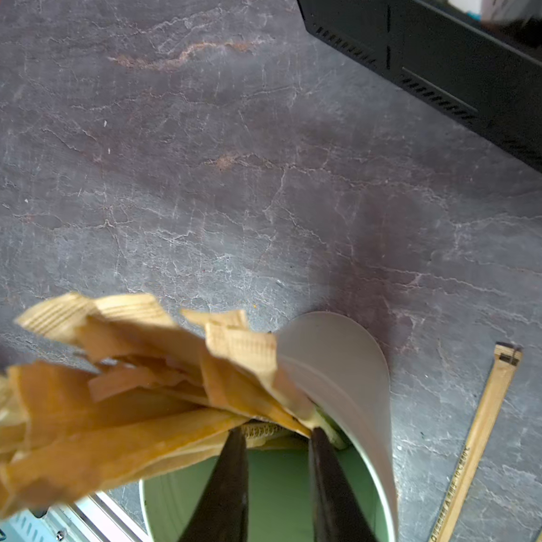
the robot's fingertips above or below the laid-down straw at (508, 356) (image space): below
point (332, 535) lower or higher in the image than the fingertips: lower
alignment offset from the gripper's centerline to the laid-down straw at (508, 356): 0.161 meters to the right / 0.063 meters down
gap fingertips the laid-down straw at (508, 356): 0.207 meters
